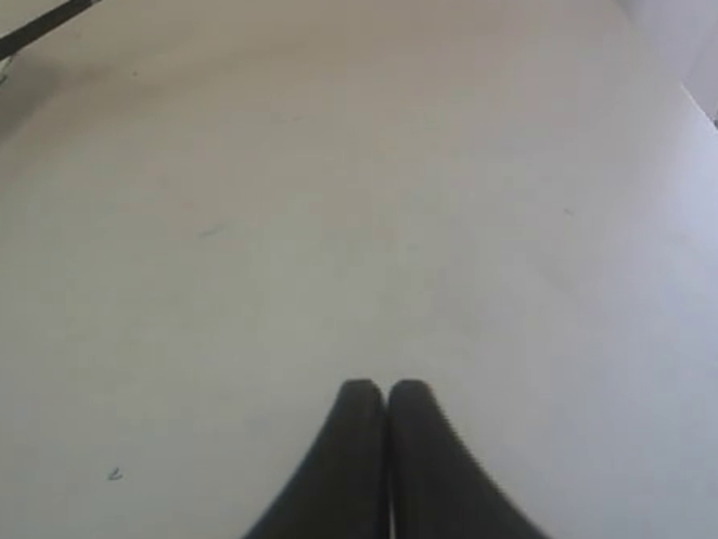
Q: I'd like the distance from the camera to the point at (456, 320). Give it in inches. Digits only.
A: 14.0
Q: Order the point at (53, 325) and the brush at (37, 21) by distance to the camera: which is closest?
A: point at (53, 325)
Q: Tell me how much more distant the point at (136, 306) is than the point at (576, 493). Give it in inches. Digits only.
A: 2.6
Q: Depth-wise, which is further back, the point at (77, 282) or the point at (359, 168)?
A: point at (359, 168)
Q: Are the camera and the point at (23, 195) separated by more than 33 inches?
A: No.
